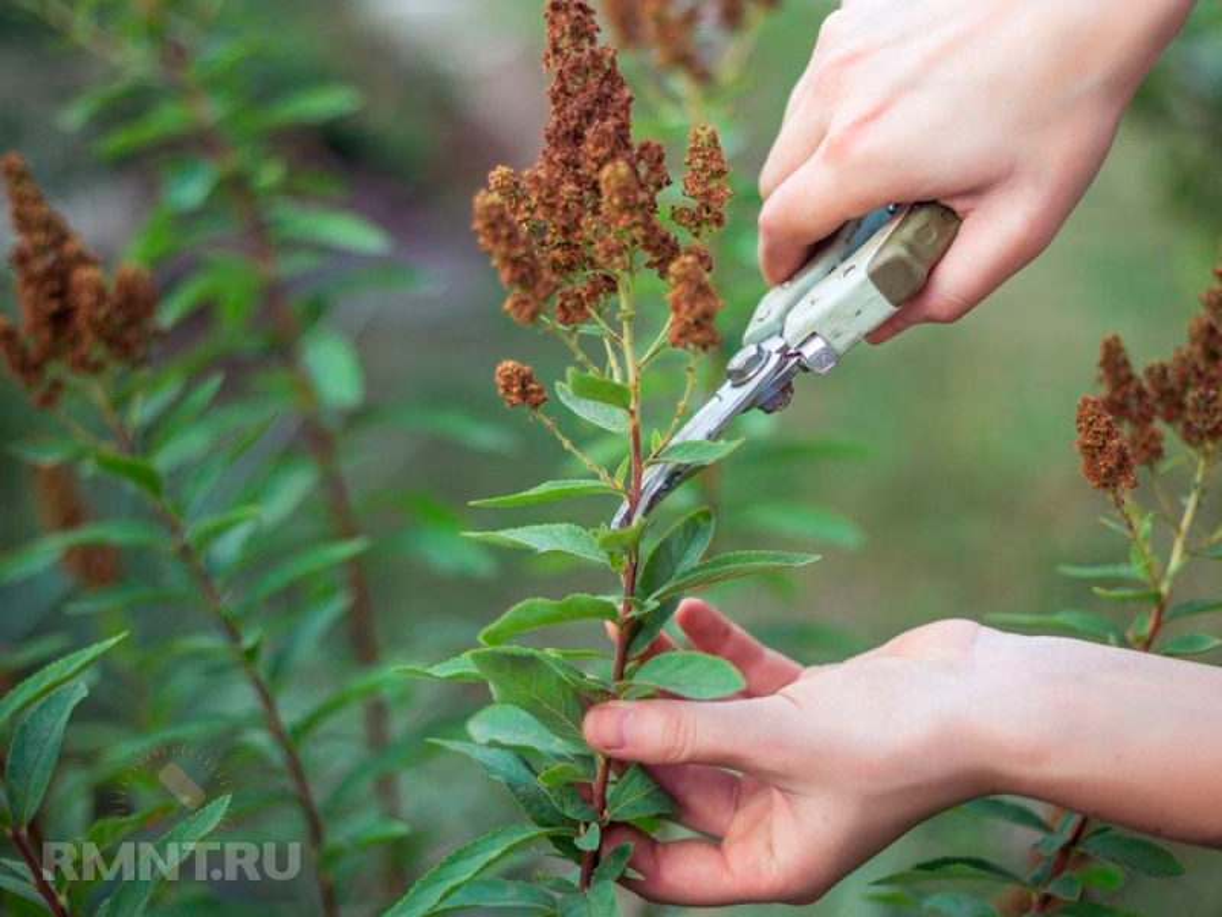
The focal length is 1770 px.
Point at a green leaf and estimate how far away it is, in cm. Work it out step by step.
Location: (732, 569)
Edges: (649, 596), (814, 555)
Size in the image = sqrt((814 - 649)**2 + (596 - 555)**2) = 170 px
Real size ~ 5.4 cm
Distance from the camera = focal length * real size / size in the image = 1770 * 5.4 / 170 = 56.2 cm
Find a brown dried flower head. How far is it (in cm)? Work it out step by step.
Location: (704, 184)
Edges: (701, 237), (706, 124)
Size in the image = sqrt((706 - 701)**2 + (237 - 124)**2) = 113 px
Real size ~ 3.6 cm
Distance from the camera = focal length * real size / size in the image = 1770 * 3.6 / 113 = 56.4 cm
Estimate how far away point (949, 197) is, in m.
0.596
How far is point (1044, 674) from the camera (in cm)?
57.8
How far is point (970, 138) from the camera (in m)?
0.578
